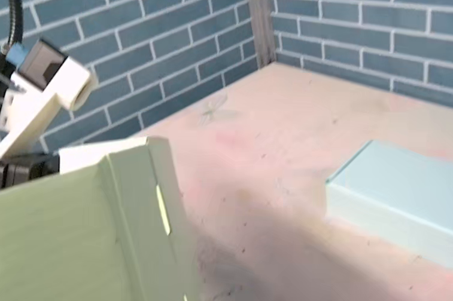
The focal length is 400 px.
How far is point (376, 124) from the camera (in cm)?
62.7
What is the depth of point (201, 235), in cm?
49.9
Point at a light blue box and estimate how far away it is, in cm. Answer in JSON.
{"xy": [430, 204], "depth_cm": 40.6}
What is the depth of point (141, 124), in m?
0.848
